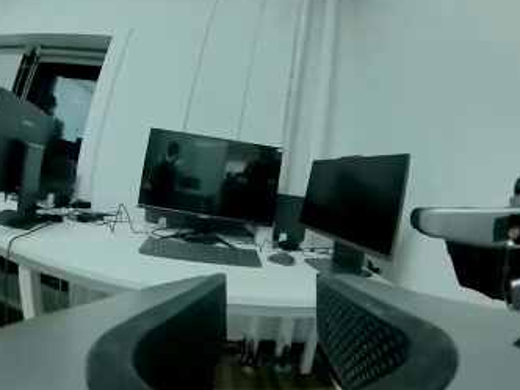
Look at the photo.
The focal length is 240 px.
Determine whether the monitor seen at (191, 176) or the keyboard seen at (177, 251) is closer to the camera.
keyboard
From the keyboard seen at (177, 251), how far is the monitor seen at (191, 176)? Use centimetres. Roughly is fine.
36
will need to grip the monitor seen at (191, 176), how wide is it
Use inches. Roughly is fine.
14
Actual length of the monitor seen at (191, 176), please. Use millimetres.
614
